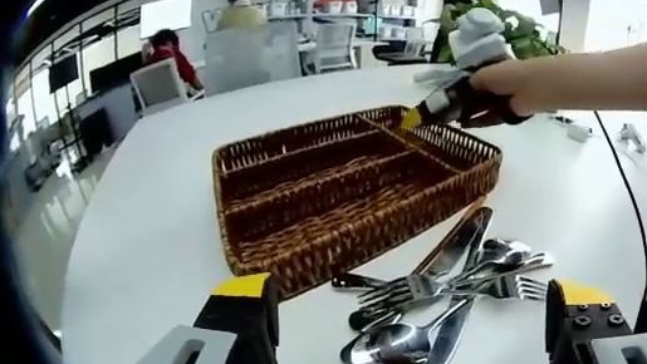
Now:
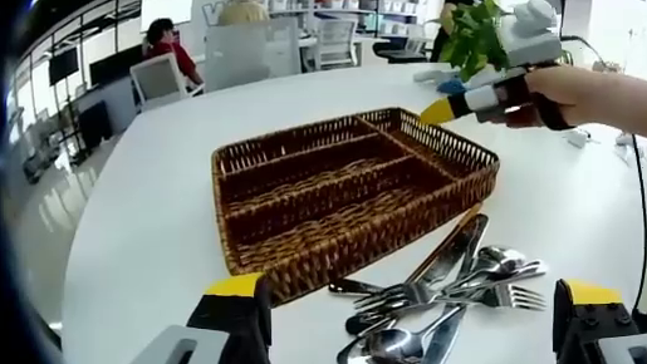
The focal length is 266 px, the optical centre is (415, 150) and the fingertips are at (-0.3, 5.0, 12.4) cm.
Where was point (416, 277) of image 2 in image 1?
[421, 270]
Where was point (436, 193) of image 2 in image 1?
[439, 186]
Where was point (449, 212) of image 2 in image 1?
[452, 205]
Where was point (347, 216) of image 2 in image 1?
[349, 211]
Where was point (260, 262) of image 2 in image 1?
[261, 258]
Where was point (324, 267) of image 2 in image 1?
[327, 262]
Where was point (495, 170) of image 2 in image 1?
[498, 162]
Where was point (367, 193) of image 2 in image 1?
[369, 189]
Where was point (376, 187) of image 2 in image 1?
[378, 182]
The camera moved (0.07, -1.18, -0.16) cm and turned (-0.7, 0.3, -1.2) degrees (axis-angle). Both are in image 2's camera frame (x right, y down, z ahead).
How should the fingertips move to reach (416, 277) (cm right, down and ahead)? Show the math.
Match in image 1: (421, 270)
Lens distortion: too large to triangulate
Estimated depth: about 23.6 cm
Right of the camera: about 0.1 cm
Down from the camera: about 12.2 cm
Offset = (right, down, depth) - fingertips = (0.1, 12.2, 23.6) - (-0.3, 5.0, 12.4) = (0.4, 7.2, 11.2) cm
Between the fingers? no
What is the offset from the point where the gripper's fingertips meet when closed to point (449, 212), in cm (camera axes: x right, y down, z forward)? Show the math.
Match in image 1: (452, 205)
Lens distortion: small
Corrected for the turn = (452, 205) rotated by (0.7, -0.3, 1.2) degrees = (449, 202)
Shift in y = 202 - 212 = -10 px
Pixels from centre = 202 - 150 = 52 px
Depth = (focal length * move down - pixels from centre * move ahead) / shift = (266 * (-1.18) - 52 * (-0.16)) / (-10) = (-313.88 - (-8.32)) / (-10) = -305.56 / (-10) = 30.6 cm
Right of the camera: about 4.0 cm
Down from the camera: about 7.3 cm
Offset = (right, down, depth) - fingertips = (4.0, 7.3, 30.6) - (-0.3, 5.0, 12.4) = (4.3, 2.3, 18.2) cm
Between the fingers? no
